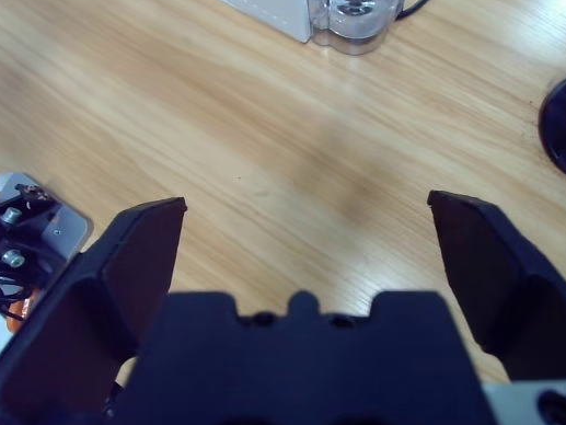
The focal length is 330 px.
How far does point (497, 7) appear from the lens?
31.0 centimetres

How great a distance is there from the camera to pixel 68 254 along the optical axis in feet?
1.119

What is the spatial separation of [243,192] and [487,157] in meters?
0.235

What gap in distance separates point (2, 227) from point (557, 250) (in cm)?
51.1

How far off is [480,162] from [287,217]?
7.42 inches

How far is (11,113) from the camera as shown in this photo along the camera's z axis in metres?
0.378

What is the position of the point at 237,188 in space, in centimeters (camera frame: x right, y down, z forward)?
(-4.6, -2.3, 32.7)

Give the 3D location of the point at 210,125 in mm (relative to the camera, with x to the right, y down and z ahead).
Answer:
(-74, -89, 340)

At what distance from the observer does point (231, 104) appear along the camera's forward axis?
1.114ft

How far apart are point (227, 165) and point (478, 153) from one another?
24.3cm

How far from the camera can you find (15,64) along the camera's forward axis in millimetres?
387

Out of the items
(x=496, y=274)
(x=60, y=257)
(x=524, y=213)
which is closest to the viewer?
(x=496, y=274)

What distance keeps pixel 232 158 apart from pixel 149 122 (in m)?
0.100

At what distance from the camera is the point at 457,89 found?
0.307m

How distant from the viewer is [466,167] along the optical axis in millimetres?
296

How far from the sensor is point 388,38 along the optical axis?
324mm

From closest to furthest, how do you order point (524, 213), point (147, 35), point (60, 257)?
point (524, 213), point (60, 257), point (147, 35)

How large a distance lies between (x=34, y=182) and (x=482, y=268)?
0.424 metres

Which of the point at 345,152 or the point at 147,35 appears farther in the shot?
the point at 147,35

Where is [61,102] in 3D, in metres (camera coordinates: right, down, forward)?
(-0.242, -0.121, 0.370)

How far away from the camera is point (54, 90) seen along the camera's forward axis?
37.4 cm

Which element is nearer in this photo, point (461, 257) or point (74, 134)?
point (461, 257)
